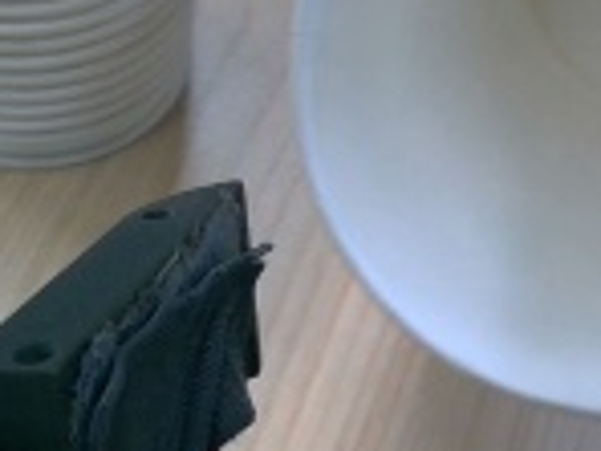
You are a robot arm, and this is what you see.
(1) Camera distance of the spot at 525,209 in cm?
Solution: The spot at 525,209 appears at a camera distance of 11.0 centimeters.
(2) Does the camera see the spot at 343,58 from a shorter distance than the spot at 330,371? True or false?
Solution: true
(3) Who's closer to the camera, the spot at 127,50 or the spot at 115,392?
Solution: Out of the spot at 127,50 and the spot at 115,392, closest to the camera is the spot at 115,392.
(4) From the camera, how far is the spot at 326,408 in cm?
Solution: The distance between the lens and the spot at 326,408 is 20.2 centimeters.
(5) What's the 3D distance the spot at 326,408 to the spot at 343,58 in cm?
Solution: The distance separating the spot at 326,408 and the spot at 343,58 is roughly 12.2 centimeters.
